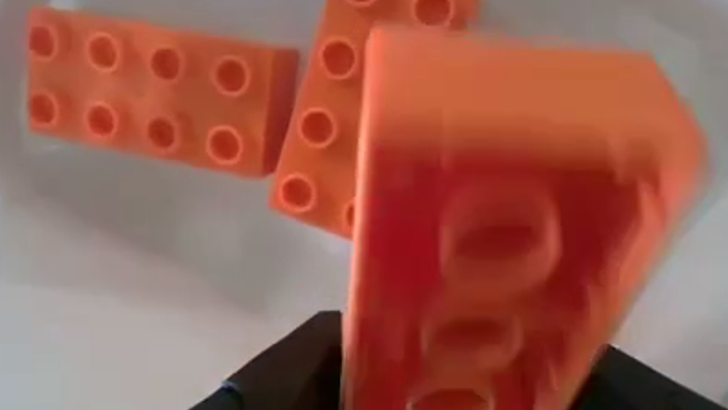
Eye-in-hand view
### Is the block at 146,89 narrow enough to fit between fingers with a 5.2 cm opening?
yes

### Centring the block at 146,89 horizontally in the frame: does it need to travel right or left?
right

